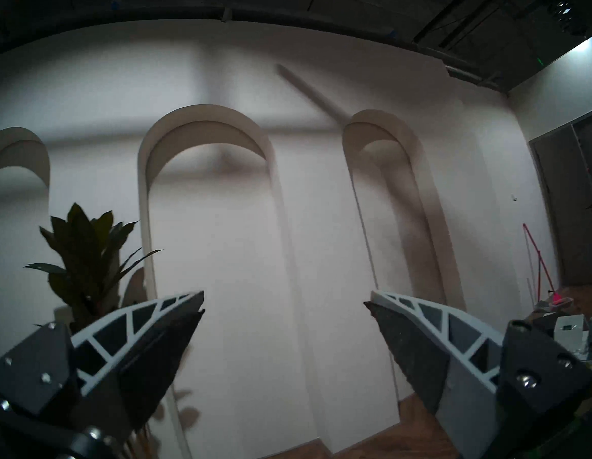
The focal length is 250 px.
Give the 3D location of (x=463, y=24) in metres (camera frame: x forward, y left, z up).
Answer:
(2.744, -2.371, 2.863)

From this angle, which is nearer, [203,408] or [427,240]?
[203,408]

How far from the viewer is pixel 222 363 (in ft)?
4.556

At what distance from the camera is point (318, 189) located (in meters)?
1.580

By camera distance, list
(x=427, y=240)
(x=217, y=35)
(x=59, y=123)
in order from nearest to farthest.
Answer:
1. (x=59, y=123)
2. (x=217, y=35)
3. (x=427, y=240)

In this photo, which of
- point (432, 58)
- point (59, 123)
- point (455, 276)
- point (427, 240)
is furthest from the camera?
point (432, 58)

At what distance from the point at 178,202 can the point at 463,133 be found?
2.609 meters

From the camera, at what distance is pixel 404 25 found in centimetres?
270.0

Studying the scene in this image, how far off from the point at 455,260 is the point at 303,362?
54.51 inches

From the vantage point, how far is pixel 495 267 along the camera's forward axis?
201.3cm

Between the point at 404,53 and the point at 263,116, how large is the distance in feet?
5.944

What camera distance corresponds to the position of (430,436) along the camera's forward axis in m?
1.206

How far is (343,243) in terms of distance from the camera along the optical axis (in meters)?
1.561

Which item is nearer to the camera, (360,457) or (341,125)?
(360,457)

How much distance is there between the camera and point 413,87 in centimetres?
214.7

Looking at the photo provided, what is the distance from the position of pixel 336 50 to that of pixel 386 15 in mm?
1412

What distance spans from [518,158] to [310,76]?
3.207m

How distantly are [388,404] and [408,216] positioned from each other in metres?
1.397

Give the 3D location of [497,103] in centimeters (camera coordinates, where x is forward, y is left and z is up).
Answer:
(310.8, -297.6, 184.6)

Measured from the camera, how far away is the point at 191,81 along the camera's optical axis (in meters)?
1.452

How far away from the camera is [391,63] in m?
2.122

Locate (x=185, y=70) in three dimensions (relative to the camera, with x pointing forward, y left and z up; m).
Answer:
(1.454, 0.717, 1.031)
